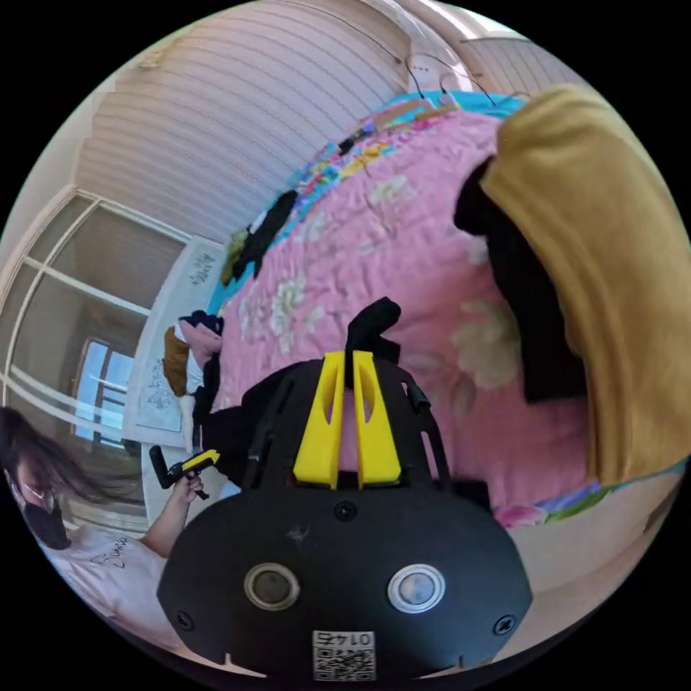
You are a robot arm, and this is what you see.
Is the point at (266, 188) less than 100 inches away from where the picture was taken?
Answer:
Yep
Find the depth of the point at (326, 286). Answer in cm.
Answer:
Close to 34.4 centimetres.
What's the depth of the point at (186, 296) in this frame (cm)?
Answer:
Depth: 117.3 centimetres.
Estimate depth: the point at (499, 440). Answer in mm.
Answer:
About 131 millimetres.
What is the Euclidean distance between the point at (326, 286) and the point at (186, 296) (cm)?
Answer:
Best guess: 144.7 centimetres.
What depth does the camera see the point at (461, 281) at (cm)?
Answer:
Around 18.5 centimetres.
